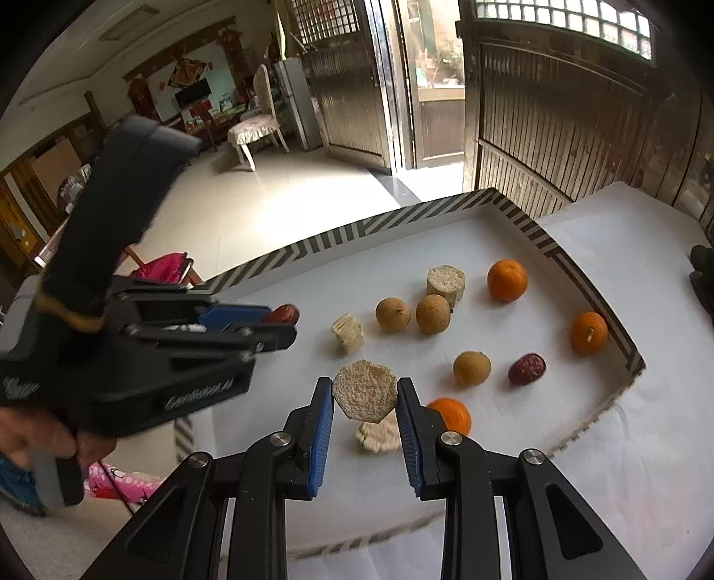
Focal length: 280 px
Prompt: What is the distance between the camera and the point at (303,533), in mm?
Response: 133 millimeters

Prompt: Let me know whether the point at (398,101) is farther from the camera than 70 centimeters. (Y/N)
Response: Y

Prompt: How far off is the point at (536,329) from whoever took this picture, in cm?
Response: 18.4 centimeters

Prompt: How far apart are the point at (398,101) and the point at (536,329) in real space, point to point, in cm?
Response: 177.5 centimeters

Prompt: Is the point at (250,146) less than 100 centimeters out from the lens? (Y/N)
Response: N

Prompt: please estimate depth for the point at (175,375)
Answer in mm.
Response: 79 millimeters

